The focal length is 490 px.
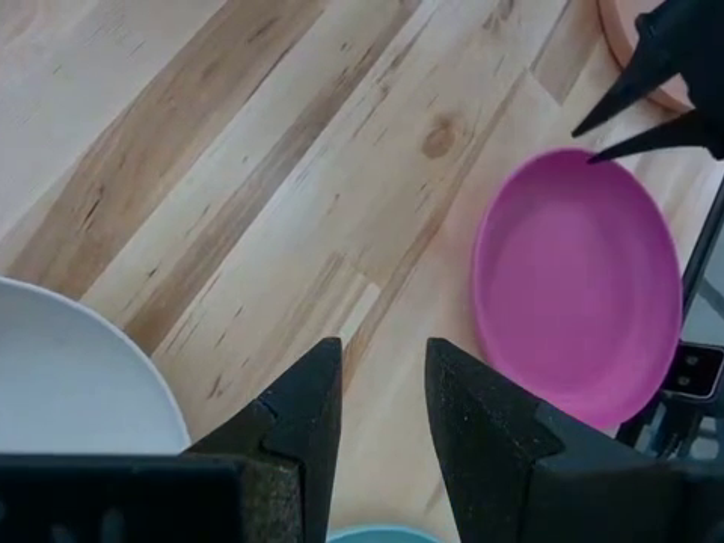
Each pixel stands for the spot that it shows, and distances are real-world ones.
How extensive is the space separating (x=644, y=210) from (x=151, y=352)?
36.3 cm

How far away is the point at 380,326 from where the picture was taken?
0.305 meters

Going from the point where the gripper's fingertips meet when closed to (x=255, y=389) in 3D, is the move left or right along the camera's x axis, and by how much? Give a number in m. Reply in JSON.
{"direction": "left", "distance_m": 0.066}

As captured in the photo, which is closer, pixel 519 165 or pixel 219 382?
pixel 219 382

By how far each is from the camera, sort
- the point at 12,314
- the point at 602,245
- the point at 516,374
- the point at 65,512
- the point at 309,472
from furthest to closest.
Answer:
the point at 602,245, the point at 516,374, the point at 12,314, the point at 309,472, the point at 65,512

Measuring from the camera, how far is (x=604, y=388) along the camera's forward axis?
0.369m

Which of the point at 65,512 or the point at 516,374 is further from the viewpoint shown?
the point at 516,374

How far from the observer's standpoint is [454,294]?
0.330 metres

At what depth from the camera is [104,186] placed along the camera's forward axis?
0.245 meters

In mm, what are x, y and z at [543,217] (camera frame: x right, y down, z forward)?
(133, -39, 363)

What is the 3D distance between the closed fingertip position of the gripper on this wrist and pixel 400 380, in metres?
0.205

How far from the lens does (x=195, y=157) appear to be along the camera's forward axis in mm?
265

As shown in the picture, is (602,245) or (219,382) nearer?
(219,382)

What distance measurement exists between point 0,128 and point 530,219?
323 millimetres

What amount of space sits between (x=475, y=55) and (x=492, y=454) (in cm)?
34.1

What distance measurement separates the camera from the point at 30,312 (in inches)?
8.77

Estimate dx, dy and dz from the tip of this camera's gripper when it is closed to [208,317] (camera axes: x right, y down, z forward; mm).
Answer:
(-89, 5, 152)

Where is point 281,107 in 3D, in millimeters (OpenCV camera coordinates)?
(-48, -97, 288)

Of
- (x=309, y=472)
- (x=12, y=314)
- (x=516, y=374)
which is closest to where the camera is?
(x=309, y=472)

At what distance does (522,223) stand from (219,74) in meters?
0.225

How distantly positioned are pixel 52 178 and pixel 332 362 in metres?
0.216

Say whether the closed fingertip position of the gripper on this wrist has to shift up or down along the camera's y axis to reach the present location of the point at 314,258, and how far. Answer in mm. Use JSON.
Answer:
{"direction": "up", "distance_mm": 28}

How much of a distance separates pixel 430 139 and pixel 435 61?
2.22 inches

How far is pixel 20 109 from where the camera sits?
9.11 inches

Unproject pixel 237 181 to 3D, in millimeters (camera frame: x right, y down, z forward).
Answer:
(-70, -51, 274)

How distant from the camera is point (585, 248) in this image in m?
0.378

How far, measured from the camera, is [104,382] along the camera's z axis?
23.6cm
